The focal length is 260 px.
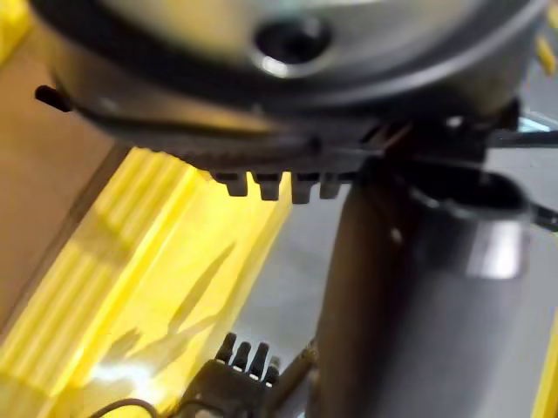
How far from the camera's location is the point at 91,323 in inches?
5.97

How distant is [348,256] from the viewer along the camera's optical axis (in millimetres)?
61

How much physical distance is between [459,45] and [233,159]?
0.051 meters

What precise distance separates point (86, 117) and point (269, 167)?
4.1cm

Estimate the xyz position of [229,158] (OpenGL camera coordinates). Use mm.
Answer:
(-15, 16, -66)

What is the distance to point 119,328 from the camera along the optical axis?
0.178 m

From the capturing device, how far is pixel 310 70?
45mm

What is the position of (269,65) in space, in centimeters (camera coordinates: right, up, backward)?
(-0.4, 2.7, -4.5)

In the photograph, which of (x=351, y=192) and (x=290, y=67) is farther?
(x=351, y=192)

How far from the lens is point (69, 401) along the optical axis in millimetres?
154

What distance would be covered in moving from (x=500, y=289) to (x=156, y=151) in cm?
8.0

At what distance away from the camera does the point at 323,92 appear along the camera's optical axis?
45 mm

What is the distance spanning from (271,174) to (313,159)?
31 millimetres

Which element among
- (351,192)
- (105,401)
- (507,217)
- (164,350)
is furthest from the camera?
(164,350)

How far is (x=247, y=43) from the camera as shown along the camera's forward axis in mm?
43

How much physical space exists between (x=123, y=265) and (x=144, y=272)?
1.9 centimetres

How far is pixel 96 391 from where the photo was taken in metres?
0.176

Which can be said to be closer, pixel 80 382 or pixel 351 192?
pixel 351 192

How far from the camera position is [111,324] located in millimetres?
165

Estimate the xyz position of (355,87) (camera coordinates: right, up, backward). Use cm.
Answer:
(1.1, 2.3, -4.5)

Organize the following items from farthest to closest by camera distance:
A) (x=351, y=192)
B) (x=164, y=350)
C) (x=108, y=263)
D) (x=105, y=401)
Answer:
1. (x=164, y=350)
2. (x=105, y=401)
3. (x=108, y=263)
4. (x=351, y=192)

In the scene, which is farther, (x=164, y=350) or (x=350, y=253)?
(x=164, y=350)

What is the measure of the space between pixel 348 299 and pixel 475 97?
4.8 centimetres
